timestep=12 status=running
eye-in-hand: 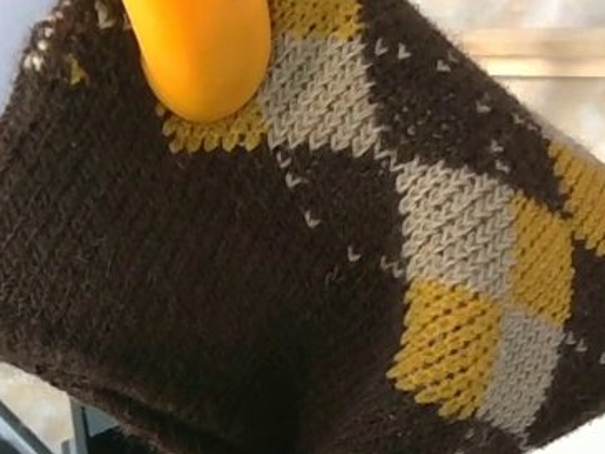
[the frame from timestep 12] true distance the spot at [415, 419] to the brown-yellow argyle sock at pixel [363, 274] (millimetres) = 17
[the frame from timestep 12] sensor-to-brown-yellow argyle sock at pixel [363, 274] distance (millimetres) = 82
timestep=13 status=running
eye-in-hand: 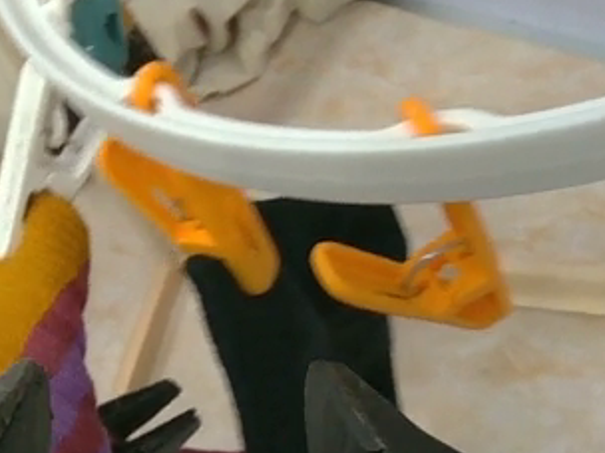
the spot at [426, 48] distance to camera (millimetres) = 736
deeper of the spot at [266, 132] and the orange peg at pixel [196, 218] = orange peg at pixel [196, 218]
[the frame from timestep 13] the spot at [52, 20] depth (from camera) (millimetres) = 201
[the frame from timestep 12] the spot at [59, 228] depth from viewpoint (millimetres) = 76
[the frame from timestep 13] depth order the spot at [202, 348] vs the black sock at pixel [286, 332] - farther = spot at [202, 348]
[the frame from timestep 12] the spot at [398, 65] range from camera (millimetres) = 82
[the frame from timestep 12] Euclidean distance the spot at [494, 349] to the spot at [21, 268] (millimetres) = 53
